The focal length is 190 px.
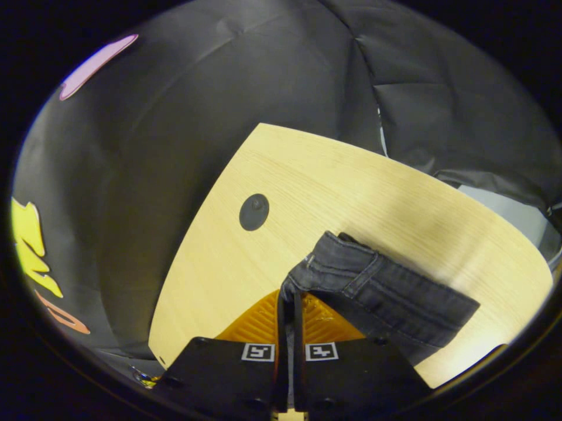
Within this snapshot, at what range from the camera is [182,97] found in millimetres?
235

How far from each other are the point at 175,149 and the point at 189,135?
1.48 inches

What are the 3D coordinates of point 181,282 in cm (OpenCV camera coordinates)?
(-22.1, 17.5, 34.4)

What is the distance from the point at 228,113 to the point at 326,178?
252 mm

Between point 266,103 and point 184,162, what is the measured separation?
0.211 m

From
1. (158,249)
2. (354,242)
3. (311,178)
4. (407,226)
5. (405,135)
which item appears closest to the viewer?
(407,226)

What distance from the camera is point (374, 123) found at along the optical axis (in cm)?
52.9

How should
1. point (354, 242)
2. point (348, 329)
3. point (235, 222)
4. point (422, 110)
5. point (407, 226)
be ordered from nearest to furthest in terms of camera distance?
1. point (348, 329)
2. point (407, 226)
3. point (354, 242)
4. point (235, 222)
5. point (422, 110)

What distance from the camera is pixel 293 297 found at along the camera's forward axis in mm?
128

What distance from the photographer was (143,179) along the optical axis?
268 mm

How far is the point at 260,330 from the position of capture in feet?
0.268

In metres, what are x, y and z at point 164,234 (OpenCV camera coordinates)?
(-0.256, 0.056, 0.352)

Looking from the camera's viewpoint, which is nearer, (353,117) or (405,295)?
(405,295)

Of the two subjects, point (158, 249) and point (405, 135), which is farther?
point (405, 135)

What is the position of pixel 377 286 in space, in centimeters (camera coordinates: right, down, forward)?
(7.5, 6.7, 12.2)

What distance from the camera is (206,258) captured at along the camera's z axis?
0.992ft

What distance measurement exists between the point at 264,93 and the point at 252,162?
0.582ft

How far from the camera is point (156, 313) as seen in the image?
417mm

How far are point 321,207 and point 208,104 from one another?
29.0 cm

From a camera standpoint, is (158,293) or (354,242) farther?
(158,293)

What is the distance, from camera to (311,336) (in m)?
0.075

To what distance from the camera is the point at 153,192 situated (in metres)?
0.294

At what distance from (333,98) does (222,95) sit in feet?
0.824
